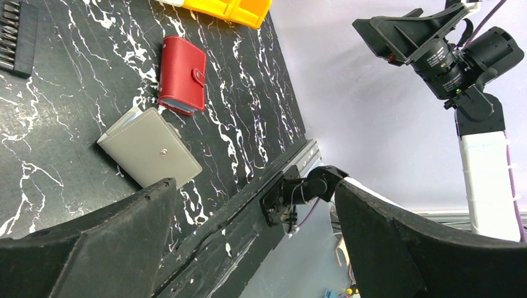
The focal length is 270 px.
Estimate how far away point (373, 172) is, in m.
0.82
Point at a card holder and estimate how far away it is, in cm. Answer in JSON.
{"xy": [142, 143], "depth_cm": 31.5}
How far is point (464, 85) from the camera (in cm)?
43.5
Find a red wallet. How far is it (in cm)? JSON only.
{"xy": [183, 58], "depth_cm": 40.5}
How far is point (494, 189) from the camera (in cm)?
42.2
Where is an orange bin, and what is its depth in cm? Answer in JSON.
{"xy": [244, 12], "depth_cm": 55.2}
